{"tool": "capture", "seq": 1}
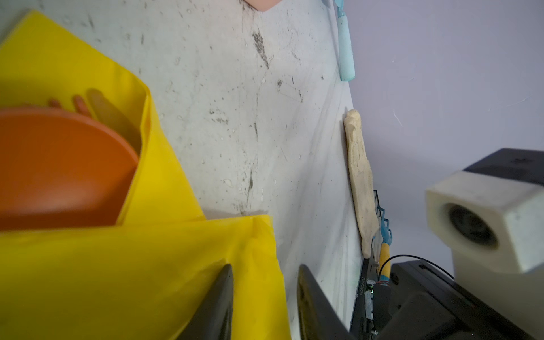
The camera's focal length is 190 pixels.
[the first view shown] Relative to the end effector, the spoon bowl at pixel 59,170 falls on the left.
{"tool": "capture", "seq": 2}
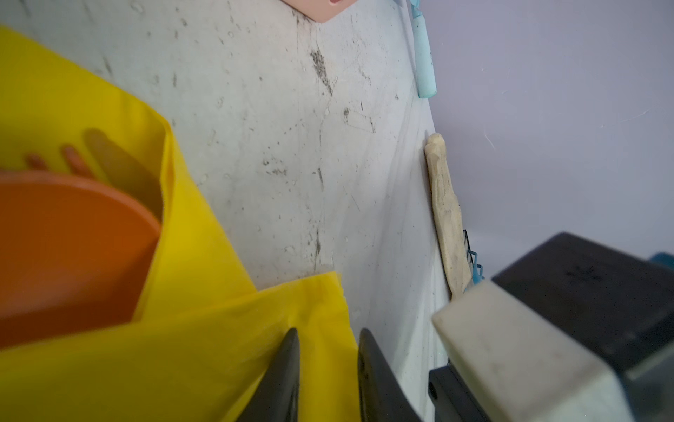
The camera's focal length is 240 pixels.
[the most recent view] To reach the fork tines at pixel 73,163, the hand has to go left.
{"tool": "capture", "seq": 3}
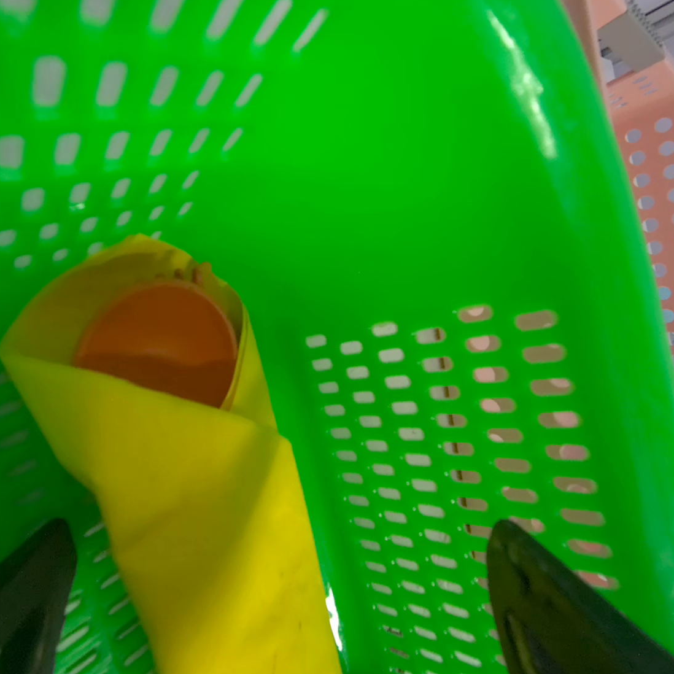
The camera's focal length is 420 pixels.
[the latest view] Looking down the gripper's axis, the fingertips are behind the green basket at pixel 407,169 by 0.029 m.
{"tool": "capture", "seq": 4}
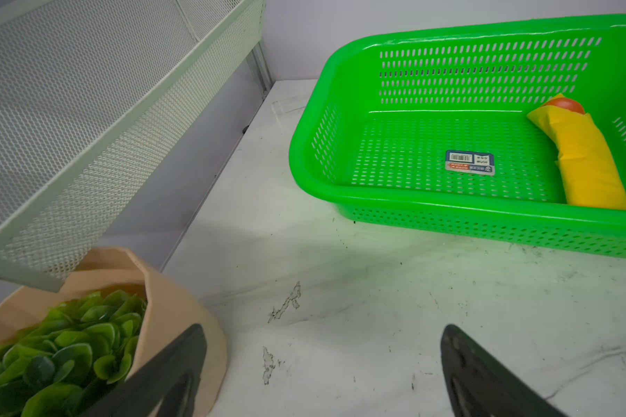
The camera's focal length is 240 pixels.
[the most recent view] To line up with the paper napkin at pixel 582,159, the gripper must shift right.
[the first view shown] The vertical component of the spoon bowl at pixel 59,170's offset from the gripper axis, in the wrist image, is 0.063 m up.
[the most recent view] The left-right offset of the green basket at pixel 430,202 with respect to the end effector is 0.082 m right.
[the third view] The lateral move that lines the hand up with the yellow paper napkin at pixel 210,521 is 0.015 m left.
